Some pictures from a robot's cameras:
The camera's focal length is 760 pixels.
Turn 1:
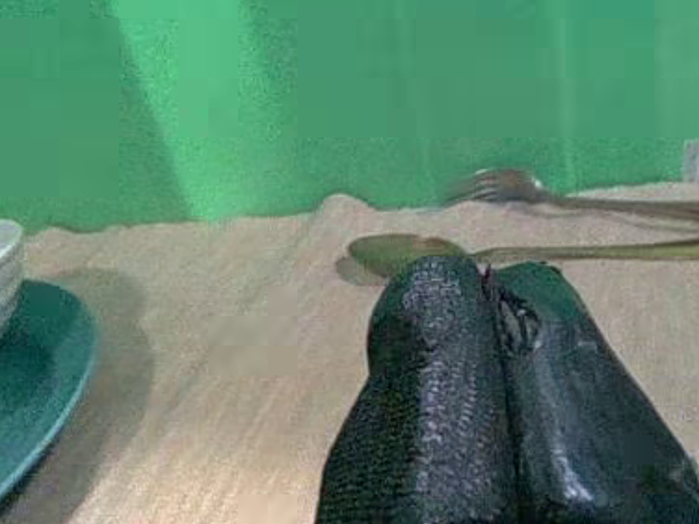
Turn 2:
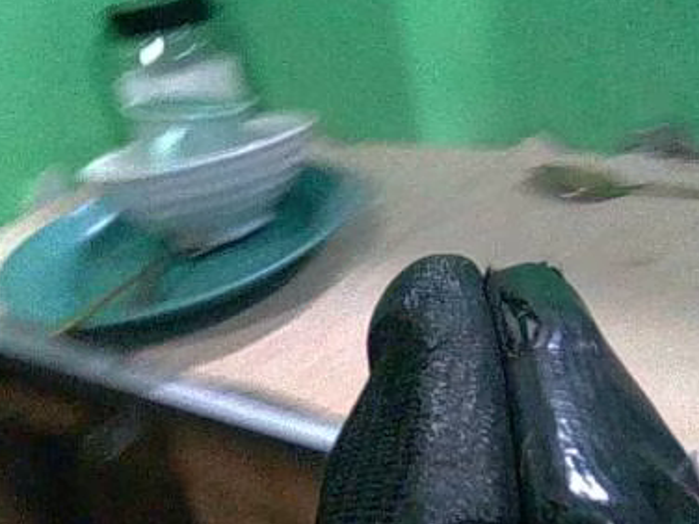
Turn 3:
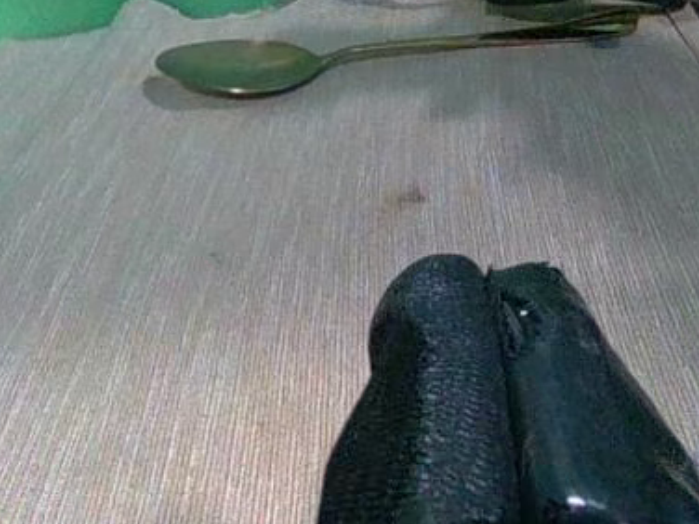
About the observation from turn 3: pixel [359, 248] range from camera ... 21.9 centimeters
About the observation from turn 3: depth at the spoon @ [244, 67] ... 29.6 centimeters
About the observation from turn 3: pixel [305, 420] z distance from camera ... 17.9 centimeters
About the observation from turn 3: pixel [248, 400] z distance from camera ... 18.8 centimeters
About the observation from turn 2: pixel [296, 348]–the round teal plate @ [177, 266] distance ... 14.0 centimeters
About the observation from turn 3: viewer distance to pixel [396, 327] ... 8.0 centimeters
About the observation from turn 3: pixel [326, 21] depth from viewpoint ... 32.4 centimeters
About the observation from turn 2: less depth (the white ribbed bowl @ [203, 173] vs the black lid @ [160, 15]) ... the white ribbed bowl
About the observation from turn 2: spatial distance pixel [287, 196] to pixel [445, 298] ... 47.1 centimeters
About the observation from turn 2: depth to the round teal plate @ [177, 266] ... 50.2 centimeters
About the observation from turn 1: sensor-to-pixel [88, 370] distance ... 33.0 centimeters
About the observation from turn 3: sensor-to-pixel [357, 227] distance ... 22.5 centimeters
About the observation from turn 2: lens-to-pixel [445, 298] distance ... 8.0 centimeters
